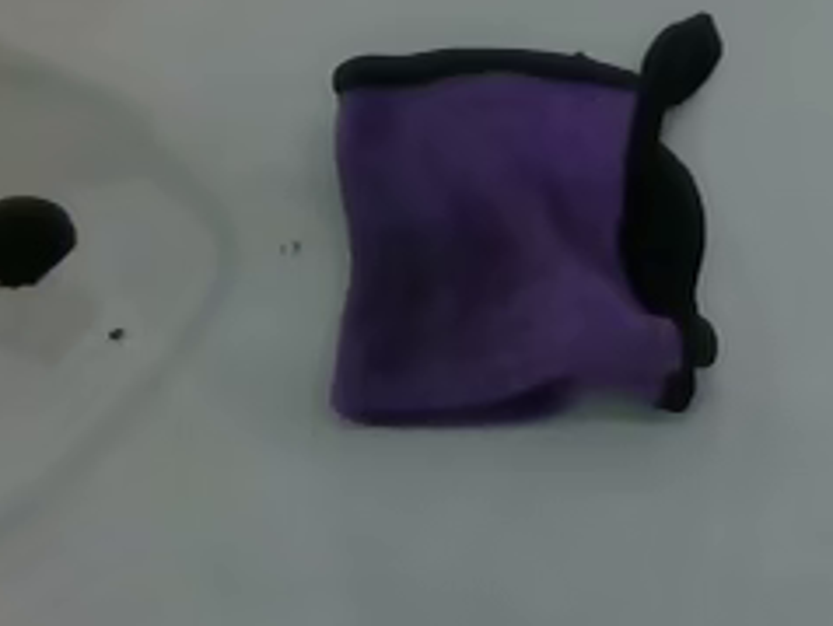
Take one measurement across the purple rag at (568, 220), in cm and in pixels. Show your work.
True size ~ 9.7 cm
Edge pixels: (348, 220), (701, 220)
Size in pixels = 701 - 348 = 353 px
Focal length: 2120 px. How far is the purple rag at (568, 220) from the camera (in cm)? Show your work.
Distance from the camera = focal length * true size / size in pixels = 2120 * 9.7 / 353 = 58.3 cm
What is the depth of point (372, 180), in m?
0.589
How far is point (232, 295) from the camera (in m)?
0.588
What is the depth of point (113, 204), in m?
0.607
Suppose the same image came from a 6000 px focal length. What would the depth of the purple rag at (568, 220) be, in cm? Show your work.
Distance from the camera = focal length * true size / size in pixels = 6000 * 9.7 / 353 = 164.9 cm
